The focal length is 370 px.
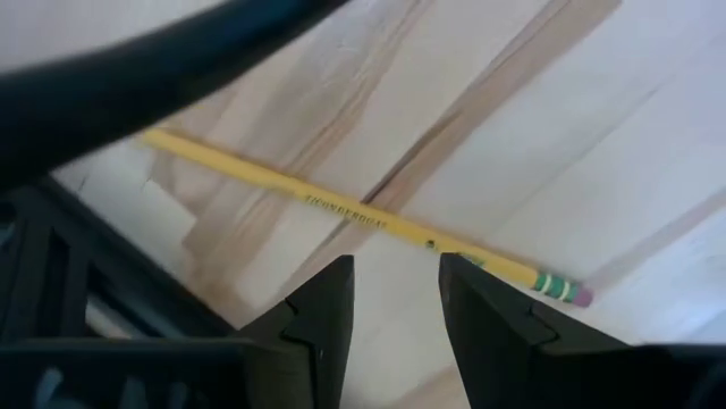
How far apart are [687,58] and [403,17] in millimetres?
91

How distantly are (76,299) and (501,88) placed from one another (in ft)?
0.60

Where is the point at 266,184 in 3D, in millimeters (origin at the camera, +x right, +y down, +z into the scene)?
(-40, -10, 146)

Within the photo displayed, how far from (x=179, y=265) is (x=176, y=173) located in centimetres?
4.4

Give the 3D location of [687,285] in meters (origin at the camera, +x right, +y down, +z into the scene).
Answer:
(0.122, 0.029, 0.137)

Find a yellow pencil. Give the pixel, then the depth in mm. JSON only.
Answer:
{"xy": [363, 216], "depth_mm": 146}

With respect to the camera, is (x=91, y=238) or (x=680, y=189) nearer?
(x=680, y=189)

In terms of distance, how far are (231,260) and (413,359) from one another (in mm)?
92

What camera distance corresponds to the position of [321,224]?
150 mm

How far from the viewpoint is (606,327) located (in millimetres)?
147

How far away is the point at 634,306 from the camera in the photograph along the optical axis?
0.468ft

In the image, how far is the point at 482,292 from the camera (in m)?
0.08

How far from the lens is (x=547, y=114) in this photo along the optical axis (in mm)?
126

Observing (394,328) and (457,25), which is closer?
(457,25)

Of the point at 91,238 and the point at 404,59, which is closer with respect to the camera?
the point at 404,59

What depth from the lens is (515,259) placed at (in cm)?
14.4

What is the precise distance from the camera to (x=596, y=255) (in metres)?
0.14

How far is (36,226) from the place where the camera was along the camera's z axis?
15.2 centimetres
